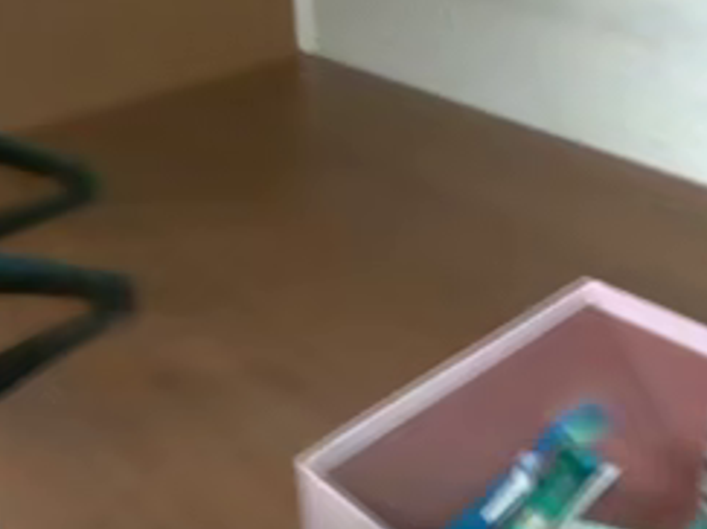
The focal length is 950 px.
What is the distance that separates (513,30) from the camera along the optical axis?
893mm

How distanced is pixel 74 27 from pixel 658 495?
0.770m

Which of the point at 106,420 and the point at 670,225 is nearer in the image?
the point at 106,420

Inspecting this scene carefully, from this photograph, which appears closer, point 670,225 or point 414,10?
point 670,225

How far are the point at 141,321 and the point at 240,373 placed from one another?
10.1 cm

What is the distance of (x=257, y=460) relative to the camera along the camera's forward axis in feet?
1.723

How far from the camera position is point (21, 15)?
3.122ft

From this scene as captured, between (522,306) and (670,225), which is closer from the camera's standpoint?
(522,306)

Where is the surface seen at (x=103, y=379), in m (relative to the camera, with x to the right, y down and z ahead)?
(-0.151, 0.069, 0.601)

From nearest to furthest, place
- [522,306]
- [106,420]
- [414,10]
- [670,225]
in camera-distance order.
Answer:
[106,420] < [522,306] < [670,225] < [414,10]

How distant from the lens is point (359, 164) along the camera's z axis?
863 mm

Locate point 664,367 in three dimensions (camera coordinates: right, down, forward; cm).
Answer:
(15.5, 5.1, 46.1)

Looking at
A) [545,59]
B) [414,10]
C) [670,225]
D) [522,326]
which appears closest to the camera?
[522,326]

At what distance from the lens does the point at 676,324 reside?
0.449 m

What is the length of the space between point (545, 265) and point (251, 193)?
276 mm

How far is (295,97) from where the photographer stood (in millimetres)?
1031

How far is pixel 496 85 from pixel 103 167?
1.274ft

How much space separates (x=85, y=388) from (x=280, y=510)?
170 millimetres

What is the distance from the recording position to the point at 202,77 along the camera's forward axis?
3.637 feet

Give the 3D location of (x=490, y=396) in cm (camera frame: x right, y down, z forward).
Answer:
(6.6, 6.2, 45.3)

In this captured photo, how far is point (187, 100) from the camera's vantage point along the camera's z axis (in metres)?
1.041

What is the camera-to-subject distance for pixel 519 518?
44.5cm

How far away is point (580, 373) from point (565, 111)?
1.441 feet
